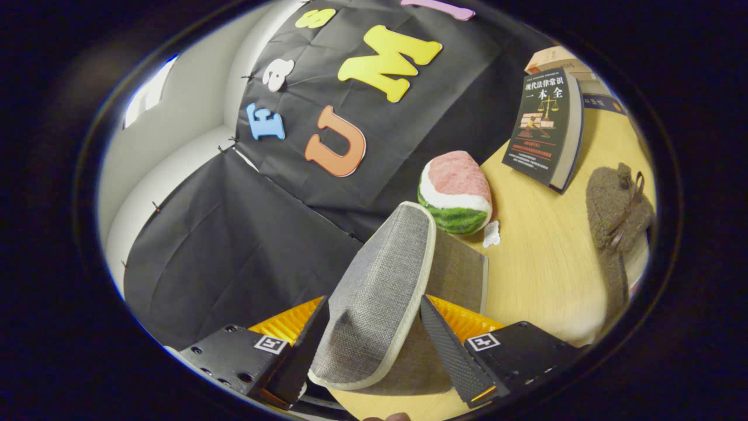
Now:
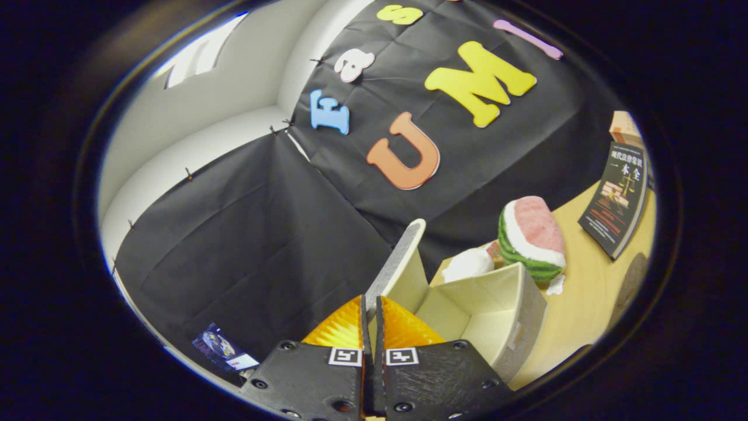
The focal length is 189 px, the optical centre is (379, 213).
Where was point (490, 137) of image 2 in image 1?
[406, 108]
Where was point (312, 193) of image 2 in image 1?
[266, 200]
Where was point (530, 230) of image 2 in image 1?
[439, 180]
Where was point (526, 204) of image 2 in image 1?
[442, 159]
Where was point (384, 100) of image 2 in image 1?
[308, 99]
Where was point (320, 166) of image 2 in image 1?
[268, 173]
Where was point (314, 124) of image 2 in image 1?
[255, 135]
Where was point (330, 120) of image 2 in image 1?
[267, 129]
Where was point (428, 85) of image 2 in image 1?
[340, 77]
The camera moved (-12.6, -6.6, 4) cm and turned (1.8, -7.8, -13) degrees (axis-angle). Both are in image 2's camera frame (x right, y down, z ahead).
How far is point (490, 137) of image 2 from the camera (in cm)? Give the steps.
Same point in image 1: (406, 108)
Lens distortion: too large to triangulate
Depth ≈ 52.7 cm
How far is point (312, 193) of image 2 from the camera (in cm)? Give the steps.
Same point in image 1: (266, 200)
Lens distortion: too large to triangulate
Depth ≈ 105.2 cm
